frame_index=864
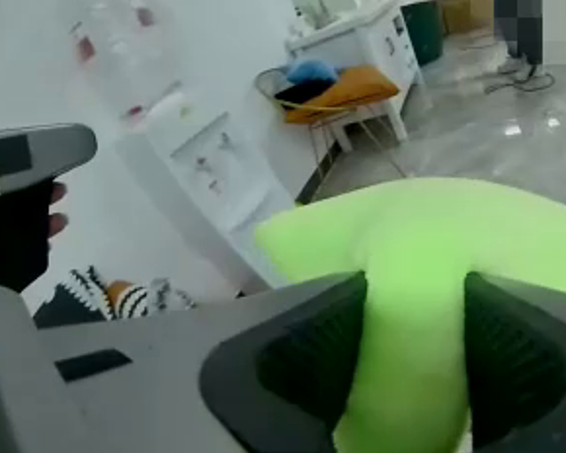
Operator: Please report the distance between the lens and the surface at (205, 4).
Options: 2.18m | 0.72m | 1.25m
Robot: 1.25m
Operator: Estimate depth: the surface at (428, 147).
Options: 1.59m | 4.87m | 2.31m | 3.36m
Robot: 1.59m
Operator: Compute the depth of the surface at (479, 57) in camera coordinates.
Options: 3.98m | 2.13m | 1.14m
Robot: 2.13m
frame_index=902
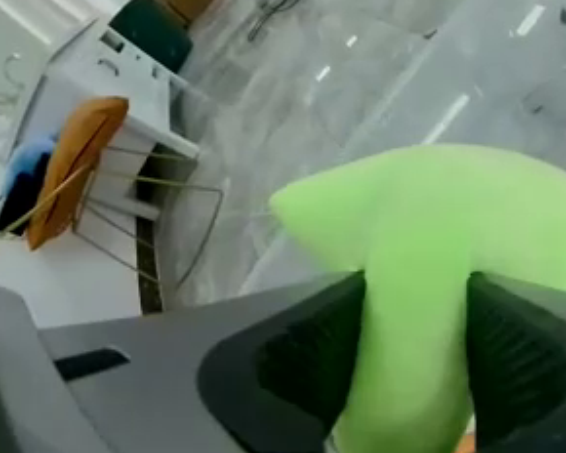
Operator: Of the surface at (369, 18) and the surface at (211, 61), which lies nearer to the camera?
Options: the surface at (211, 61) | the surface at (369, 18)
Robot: the surface at (369, 18)
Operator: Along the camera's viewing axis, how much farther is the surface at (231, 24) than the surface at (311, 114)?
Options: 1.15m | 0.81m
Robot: 1.15m
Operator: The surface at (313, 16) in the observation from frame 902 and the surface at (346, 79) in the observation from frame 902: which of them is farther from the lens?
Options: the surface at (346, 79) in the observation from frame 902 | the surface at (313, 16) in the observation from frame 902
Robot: the surface at (313, 16) in the observation from frame 902
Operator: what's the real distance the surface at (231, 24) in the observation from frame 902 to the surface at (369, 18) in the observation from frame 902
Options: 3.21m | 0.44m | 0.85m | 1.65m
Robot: 1.65m
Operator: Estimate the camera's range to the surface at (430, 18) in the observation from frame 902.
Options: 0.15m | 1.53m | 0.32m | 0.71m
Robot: 0.71m
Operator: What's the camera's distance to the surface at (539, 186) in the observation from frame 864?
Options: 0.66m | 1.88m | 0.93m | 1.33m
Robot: 0.93m
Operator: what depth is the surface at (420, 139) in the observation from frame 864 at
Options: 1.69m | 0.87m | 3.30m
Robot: 1.69m
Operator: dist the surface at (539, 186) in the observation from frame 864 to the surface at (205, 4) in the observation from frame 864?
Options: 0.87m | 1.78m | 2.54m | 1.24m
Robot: 1.78m
